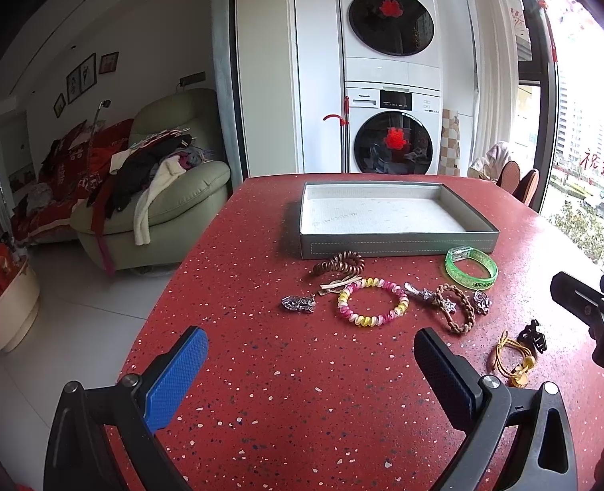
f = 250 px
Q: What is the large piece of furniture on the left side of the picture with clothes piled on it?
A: A green armchair
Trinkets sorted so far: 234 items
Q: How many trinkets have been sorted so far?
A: 234 items
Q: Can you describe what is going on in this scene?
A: Several bracelets, hair ties and small trinkets lie on a red speckled table, in front of a shallow open box. Dark gripper arms reach in from the lower edge of the picture. Behind the table are a green armchair piled with clothes and two stacked white laundry machines.
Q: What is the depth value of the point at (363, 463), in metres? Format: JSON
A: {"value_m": 0.109}
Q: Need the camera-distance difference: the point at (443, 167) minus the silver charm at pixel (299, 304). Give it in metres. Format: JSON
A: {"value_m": 1.156}
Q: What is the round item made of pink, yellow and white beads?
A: It is a beaded bracelet.
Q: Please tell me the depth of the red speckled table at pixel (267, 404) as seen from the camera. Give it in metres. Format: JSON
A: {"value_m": 0.155}
